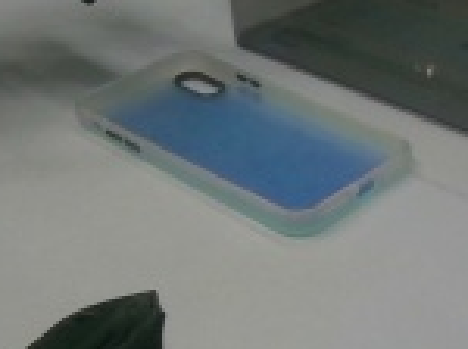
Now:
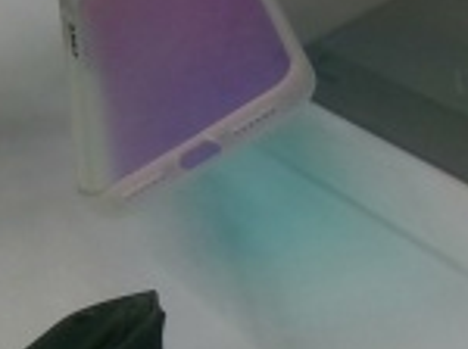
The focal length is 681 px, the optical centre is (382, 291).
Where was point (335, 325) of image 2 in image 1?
[308, 218]
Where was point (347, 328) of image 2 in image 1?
[320, 221]
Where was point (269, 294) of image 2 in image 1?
[244, 197]
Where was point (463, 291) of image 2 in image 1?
[426, 193]
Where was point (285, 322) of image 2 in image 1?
[260, 217]
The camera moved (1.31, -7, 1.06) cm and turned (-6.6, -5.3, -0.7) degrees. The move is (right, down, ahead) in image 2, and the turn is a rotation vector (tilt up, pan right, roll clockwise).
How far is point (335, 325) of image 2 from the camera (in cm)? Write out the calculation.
Match in image 1: (308, 218)
Lens distortion: small
Corrected for the turn = (308, 218) rotated by (6.6, 5.3, 0.7) degrees = (372, 137)
Disparity in y = 137 − 325 = -188 px
Pixels from centre = 137 − 291 = -154 px
Depth = (focal length × move down − pixels from centre × move ahead) / disparity = (681 × (-7) − (-154) × 1.06) / (-188) = (-4767 − (-163.24)) / (-188) = -4603.76 / (-188) = 24.5 cm
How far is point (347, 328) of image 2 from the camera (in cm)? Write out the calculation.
Match in image 1: (320, 221)
Lens distortion: small
Corrected for the turn = (320, 221) rotated by (6.6, 5.3, 0.7) degrees = (384, 140)
Disparity in y = 140 − 328 = -188 px
Pixels from centre = 140 − 291 = -151 px
Depth = (focal length × move down − pixels from centre × move ahead) / disparity = (681 × (-7) − (-151) × 1.06) / (-188) = (-4767 − (-160.06)) / (-188) = -4606.94 / (-188) = 24.5 cm
